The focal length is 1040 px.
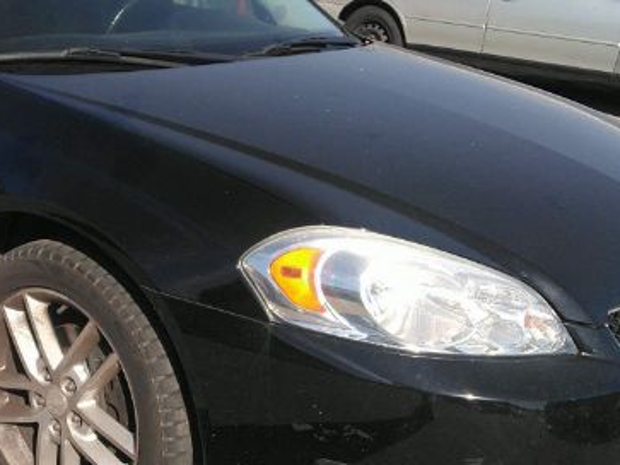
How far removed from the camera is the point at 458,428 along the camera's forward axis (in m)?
2.10

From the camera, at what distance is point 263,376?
2.14 metres

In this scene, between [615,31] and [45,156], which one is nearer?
[45,156]

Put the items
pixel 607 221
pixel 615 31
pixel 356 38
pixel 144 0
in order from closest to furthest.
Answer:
pixel 607 221 → pixel 144 0 → pixel 356 38 → pixel 615 31

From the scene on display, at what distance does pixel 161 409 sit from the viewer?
2.26m

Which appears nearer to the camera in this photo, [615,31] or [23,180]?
[23,180]

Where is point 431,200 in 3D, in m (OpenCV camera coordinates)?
(0.26, -0.07, 2.37)

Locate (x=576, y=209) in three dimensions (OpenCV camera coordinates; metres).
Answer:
(0.62, -0.06, 2.54)

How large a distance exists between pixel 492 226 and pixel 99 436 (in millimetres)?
1042

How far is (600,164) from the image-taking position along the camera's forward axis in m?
2.88

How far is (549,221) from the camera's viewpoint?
244 centimetres

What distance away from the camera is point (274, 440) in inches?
85.4

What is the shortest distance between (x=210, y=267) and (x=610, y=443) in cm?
89

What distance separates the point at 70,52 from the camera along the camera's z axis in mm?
2798

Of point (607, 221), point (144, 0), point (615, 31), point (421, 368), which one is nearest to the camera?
point (421, 368)

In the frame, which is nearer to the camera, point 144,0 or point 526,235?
point 526,235

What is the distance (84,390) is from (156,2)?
4.57ft

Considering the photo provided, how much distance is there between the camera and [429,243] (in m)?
2.22

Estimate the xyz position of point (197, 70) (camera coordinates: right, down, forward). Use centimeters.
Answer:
(-32, -45, 290)

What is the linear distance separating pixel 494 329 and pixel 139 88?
1.10 metres

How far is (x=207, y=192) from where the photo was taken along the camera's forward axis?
2.24 metres

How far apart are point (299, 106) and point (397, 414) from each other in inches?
38.4

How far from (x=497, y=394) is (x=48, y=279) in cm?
103
